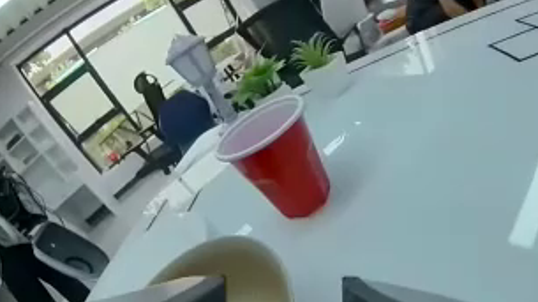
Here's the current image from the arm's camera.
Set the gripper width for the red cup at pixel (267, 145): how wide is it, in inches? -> 2.2 inches
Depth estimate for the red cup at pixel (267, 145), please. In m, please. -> 0.167 metres
